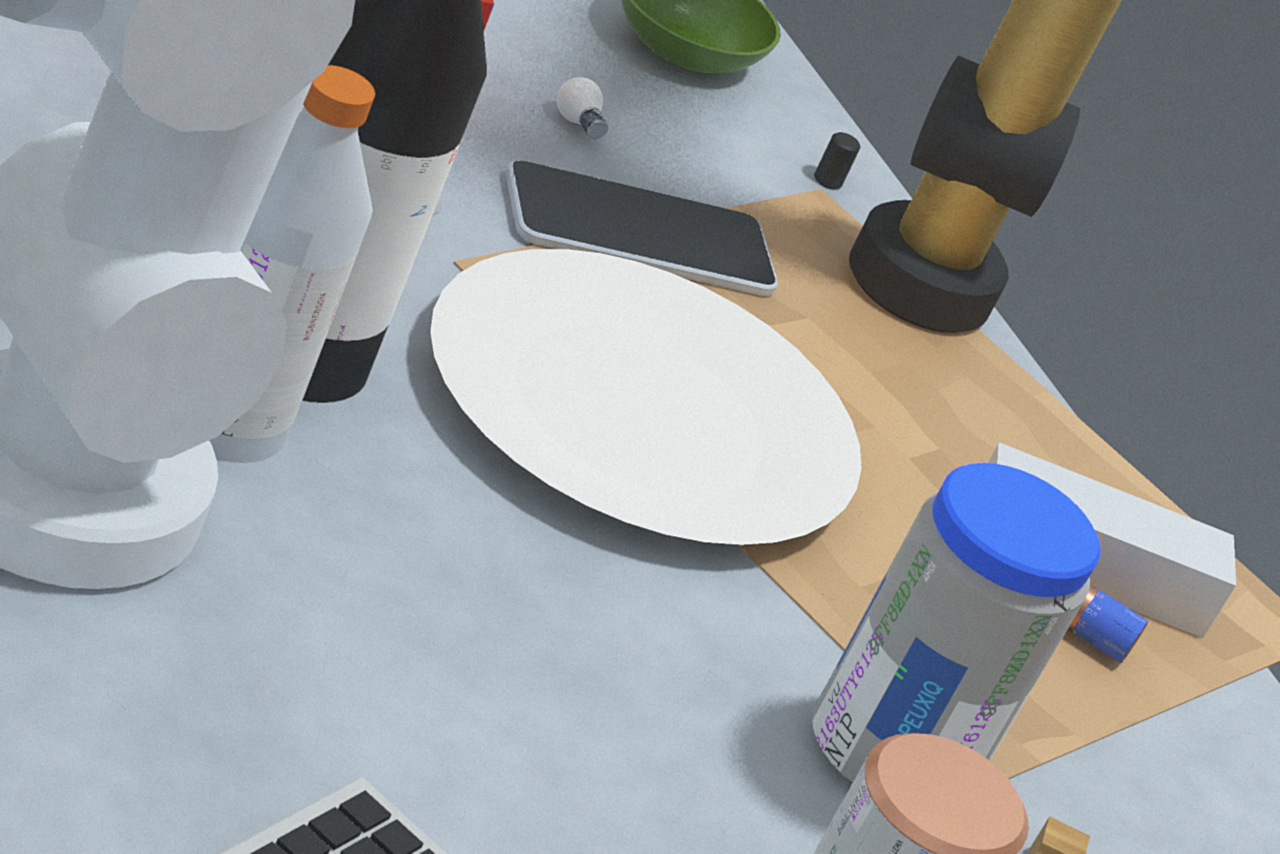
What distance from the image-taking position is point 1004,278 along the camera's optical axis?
1.785 m

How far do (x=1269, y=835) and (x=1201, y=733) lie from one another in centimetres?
7.1

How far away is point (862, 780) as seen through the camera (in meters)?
1.258

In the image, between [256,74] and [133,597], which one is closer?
[256,74]

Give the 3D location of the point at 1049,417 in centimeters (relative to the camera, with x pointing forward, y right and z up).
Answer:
(174.7, 23.5, 0.5)

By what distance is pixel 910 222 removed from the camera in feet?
5.810

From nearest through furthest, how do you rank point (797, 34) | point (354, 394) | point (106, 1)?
1. point (106, 1)
2. point (354, 394)
3. point (797, 34)

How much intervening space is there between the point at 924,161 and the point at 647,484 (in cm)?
30.4

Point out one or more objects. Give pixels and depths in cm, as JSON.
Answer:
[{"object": "battery", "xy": [1108, 624], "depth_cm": 156.4}, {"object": "jar", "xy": [961, 617], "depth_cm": 135.0}]

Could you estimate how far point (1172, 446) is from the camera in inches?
122.99

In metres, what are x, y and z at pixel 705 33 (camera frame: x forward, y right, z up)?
(1.964, 0.042, 0.254)

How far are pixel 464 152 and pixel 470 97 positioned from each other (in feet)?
1.065

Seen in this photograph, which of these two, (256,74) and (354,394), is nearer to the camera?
(256,74)

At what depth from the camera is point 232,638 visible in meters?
1.346

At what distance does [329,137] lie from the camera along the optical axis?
136.2cm

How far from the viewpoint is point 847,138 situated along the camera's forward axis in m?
1.859

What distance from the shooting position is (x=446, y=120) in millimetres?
1419

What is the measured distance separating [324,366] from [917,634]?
330 mm
